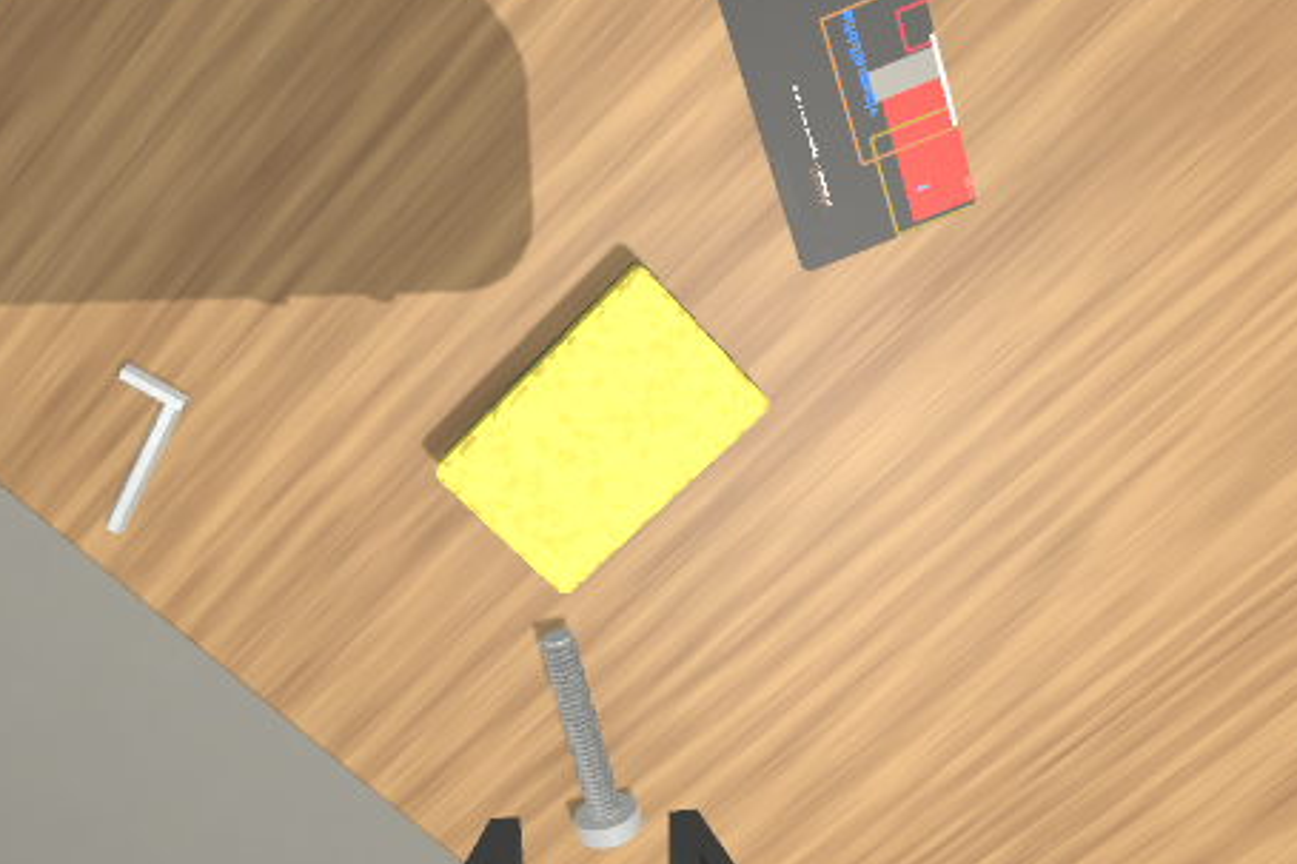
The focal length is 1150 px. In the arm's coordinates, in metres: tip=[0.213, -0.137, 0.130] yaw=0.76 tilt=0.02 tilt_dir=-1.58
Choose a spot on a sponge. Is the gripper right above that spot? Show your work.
Sponge: pixel (602, 429)
Going straight down, the gripper lands at: (590, 454)
Error right in the image ≈ 0.003 m
Error up in the image ≈ 0.008 m
Image right, in the arm's axes = (cos(yaw), sin(yaw)) = (cos(0.76), sin(0.76)) = (0.725, 0.689)
Image up, in the arm's axes = (-sin(yaw), cos(yaw)) = (-0.689, 0.725)
Move = error right × image right + error up × image up = 0.003 × (0.725, 0.689) + 0.008 × (-0.689, 0.725) = (-0.003, 0.008) m
New position = tip + move = (0.213, -0.137) + (-0.003, 0.008) = (0.210, -0.129) m
Distance to move = √((-0.003)² + 0.008²) = 0.009 m
Lined up (within 0.02 m)? 0.009 < 0.02, so yes
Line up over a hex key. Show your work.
Hex key: pixel (149, 446)
Going straight down, the gripper lands at: (590, 454)
Error right in the image ≈ -0.137 m
Error up in the image ≈ 0.002 m
Image right, in the arm's axes = (cos(yaw), sin(yaw)) = (cos(0.76), sin(0.76)) = (0.725, 0.689)
Image up, in the arm's axes = (-sin(yaw), cos(yaw)) = (-0.689, 0.725)
Move = error right × image right + error up × image up = -0.137 × (0.725, 0.689) + 0.002 × (-0.689, 0.725) = (-0.101, -0.093) m
New position = tip + move = (0.213, -0.137) + (-0.101, -0.093) = (0.112, -0.230) m
Distance to move = √((-0.101)² + (-0.093)²) = 0.137 m
Lined up before moving (within 0.02 m)? 0.137 ≥ 0.02, so no
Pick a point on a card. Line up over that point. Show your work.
Card: pixel (848, 84)
Going straight down, the gripper lands at: (590, 454)
Error right in the image ≈ 0.077 m
Error up in the image ≈ 0.100 m
Image right, in the arm's axes = (cos(yaw), sin(yaw)) = (cos(0.76), sin(0.76)) = (0.725, 0.689)
Image up, in the arm's axes = (-sin(yaw), cos(yaw)) = (-0.689, 0.725)
Move = error right × image right + error up × image up = 0.077 × (0.725, 0.689) + 0.100 × (-0.689, 0.725) = (-0.013, 0.126) m
New position = tip + move = (0.213, -0.137) + (-0.013, 0.126) = (0.200, -0.011) m
Distance to move = √((-0.013)² + 0.126²) = 0.127 m
Lined up before moving (within 0.02 m)? 0.127 ≥ 0.02, so no
